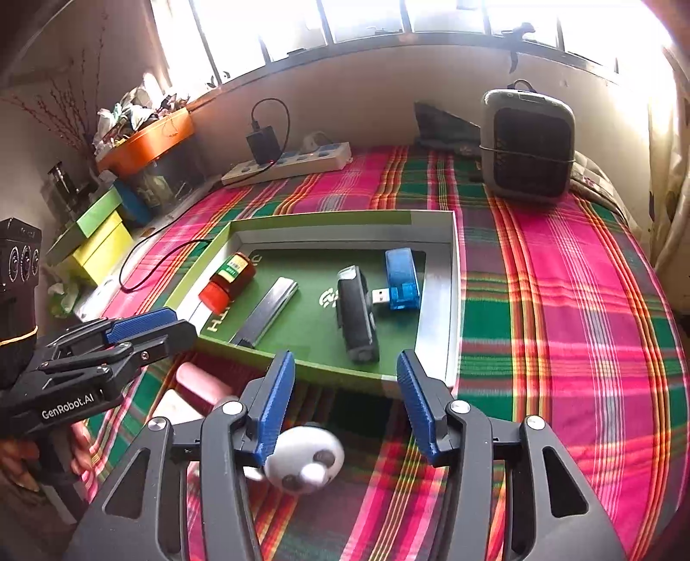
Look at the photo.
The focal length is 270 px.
the point at column 408, row 234 depth	23 centimeters.
measured depth of the blue USB stick near column 401, row 284	19 centimeters.
nearer to lens (the point at column 221, row 409 / the point at column 326, row 192)	The point at column 221, row 409.
the point at column 324, row 426 depth (from camera)	15 centimeters.
the point at column 491, row 395 depth from viewpoint	13 centimeters.
